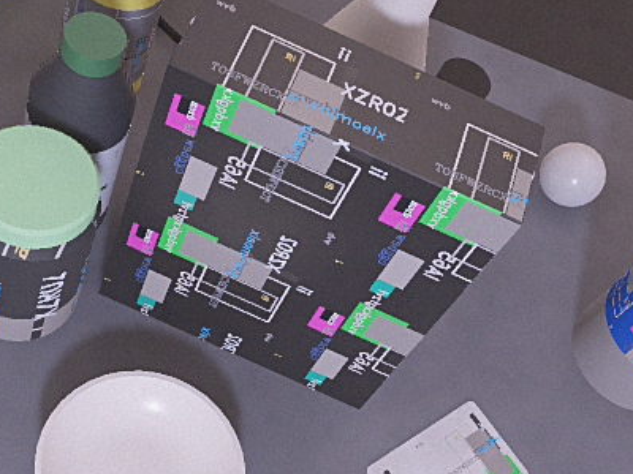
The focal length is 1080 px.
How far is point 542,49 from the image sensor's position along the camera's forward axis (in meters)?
1.991

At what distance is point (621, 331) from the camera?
2.111 feet

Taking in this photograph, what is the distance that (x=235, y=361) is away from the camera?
608 millimetres

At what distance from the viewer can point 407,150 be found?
0.459 m

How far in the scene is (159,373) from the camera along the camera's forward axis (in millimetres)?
562

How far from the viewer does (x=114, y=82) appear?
52.7cm

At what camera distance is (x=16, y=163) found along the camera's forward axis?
501 millimetres

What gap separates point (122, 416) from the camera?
562 millimetres
